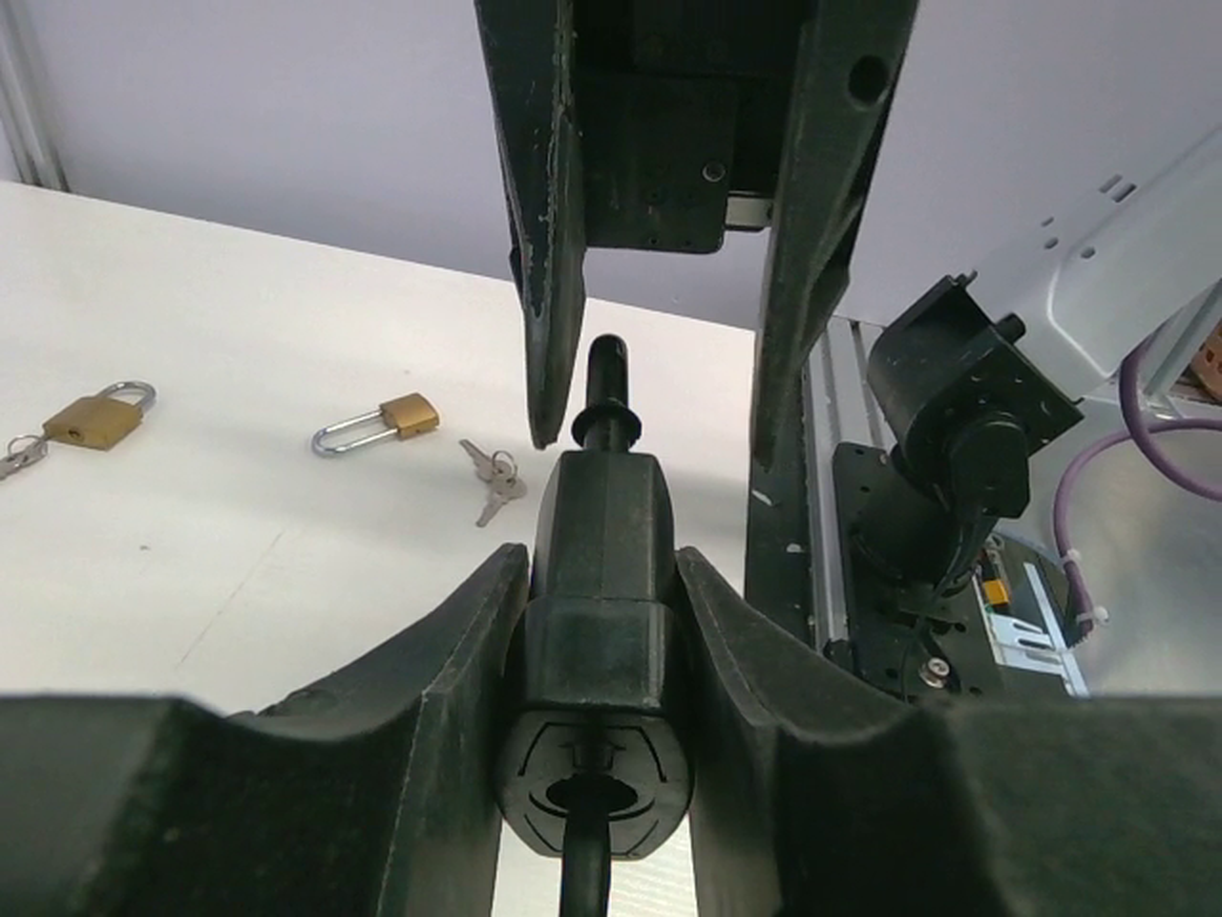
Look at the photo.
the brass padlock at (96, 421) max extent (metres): 0.060
